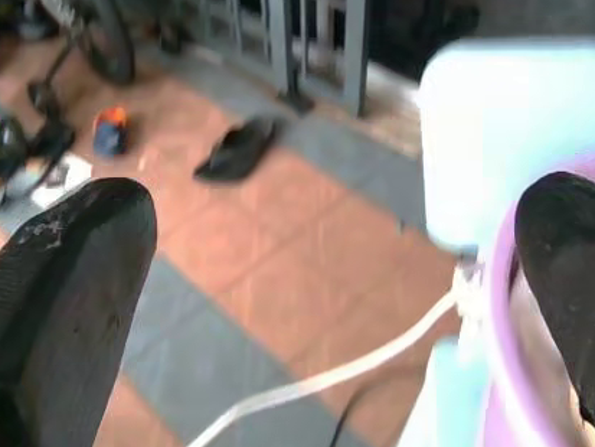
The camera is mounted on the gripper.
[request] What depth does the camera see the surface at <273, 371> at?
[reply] Measured from the camera, the surface at <273, 371> is 0.95 meters away.
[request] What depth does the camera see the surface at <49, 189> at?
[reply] Measured from the camera, the surface at <49, 189> is 1.21 meters away.
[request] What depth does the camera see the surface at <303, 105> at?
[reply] Measured from the camera, the surface at <303, 105> is 1.35 meters away.
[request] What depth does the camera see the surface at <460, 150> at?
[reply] Measured from the camera, the surface at <460, 150> is 0.46 meters away.
